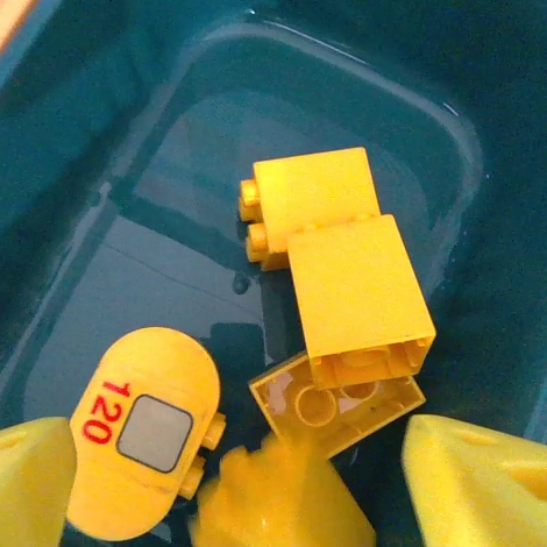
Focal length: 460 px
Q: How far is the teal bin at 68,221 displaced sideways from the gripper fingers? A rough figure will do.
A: 6 cm left
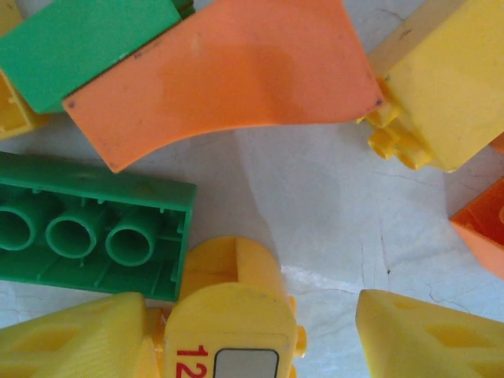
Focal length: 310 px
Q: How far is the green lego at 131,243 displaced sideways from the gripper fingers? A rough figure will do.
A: 4 cm left
